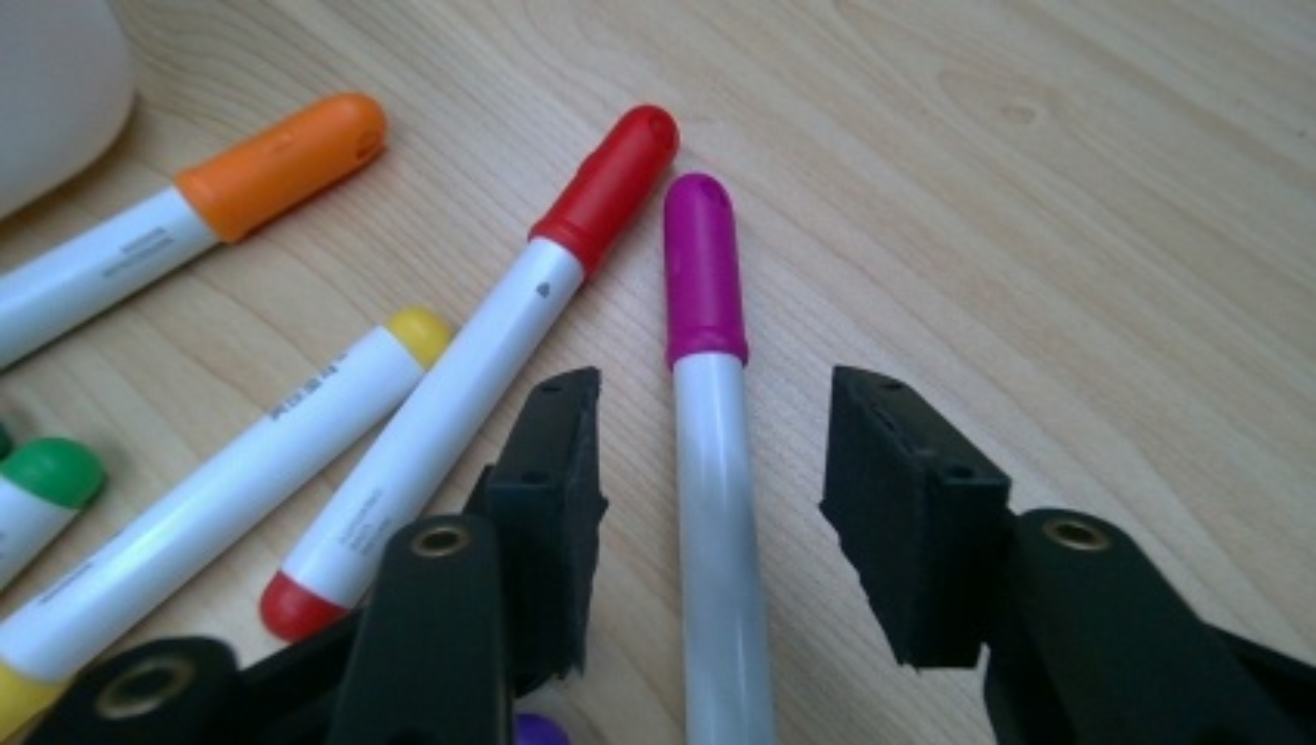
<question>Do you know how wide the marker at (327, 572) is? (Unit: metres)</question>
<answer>0.013</answer>
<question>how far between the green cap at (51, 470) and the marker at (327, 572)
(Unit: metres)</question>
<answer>0.059</answer>
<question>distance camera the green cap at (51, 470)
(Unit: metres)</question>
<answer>0.126</answer>
